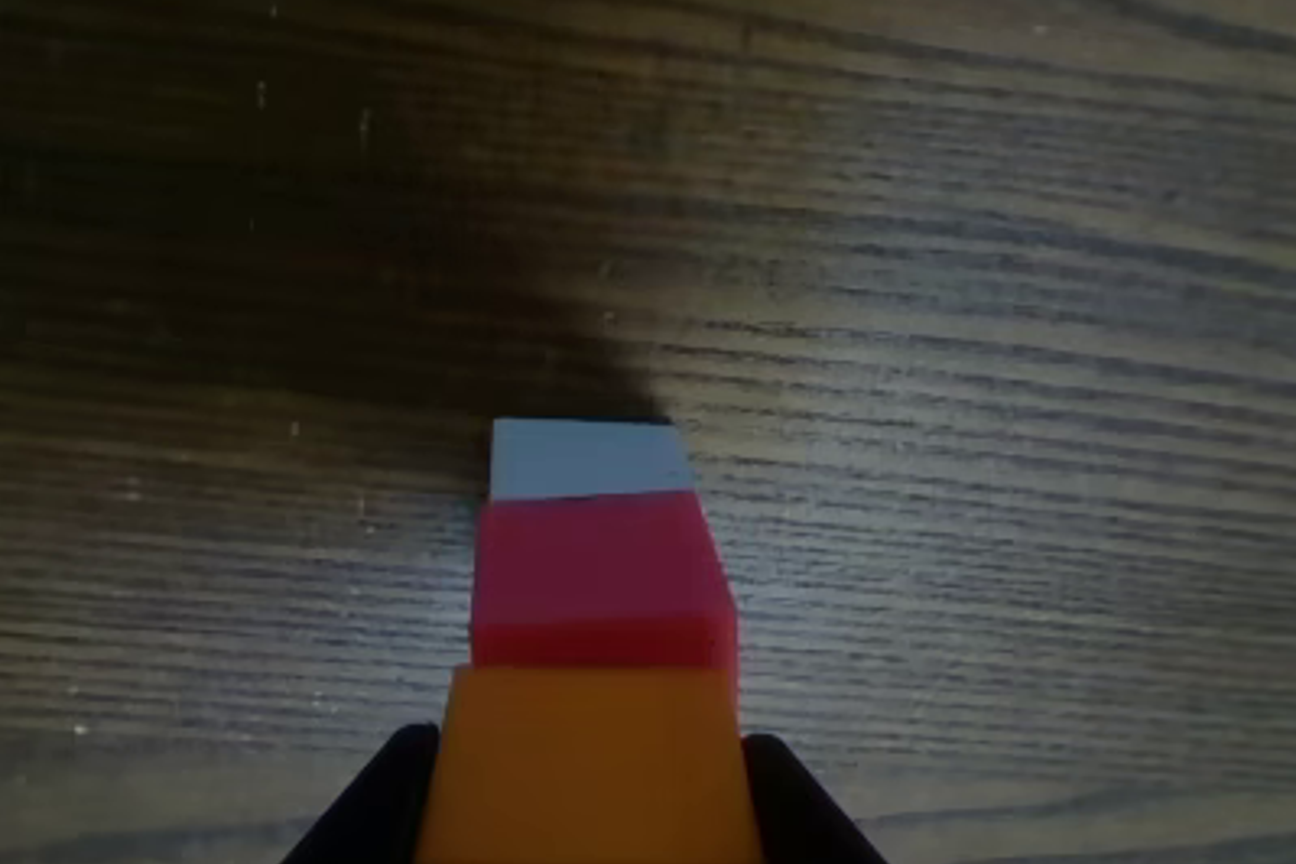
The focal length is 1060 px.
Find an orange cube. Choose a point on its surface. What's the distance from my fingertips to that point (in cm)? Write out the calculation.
Where the fingertips would meet: at (577, 795), depth ≈ 9.6 cm
Orange cube: at (586, 842), depth ≈ 7.8 cm
Forward = object depth - fingertip depth = 7.8 - 9.6 = -1.8 cm
Right of the fingertips ≈ 0.1 cm
Down from the fingertips ≈ -0.3 cm
Straight-line distance = √(forward² + right² + down²) = √((-1.8)² + 0.1² + (-0.3)²) = 1.8 cm
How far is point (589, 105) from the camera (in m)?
0.133
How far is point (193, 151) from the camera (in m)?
0.132
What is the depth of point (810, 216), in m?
0.140
